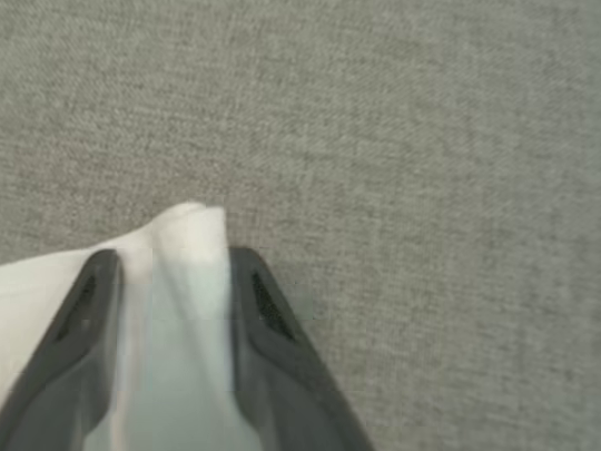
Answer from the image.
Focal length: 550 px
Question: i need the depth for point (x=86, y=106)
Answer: 0.099 m.

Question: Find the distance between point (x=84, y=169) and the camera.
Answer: 0.096 m.

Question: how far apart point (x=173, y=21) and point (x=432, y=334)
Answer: 0.077 m.

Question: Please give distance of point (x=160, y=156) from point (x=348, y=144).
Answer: 0.036 m.

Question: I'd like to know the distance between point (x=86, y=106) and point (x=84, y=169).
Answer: 0.013 m.

